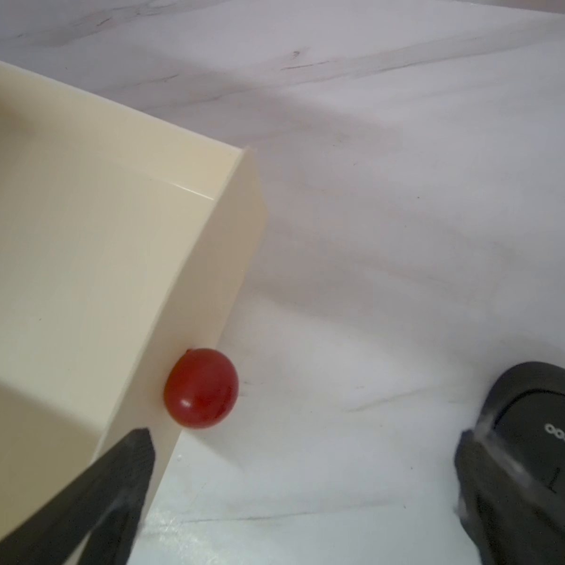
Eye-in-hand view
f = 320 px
1. which direction does the knob need to be dragged to reach the mice, right or left?
Options: left | right
right
2. From what you can see, is the knob narrow enough to fit between fingers opened to 60 mm?
Options: Yes | No
Yes
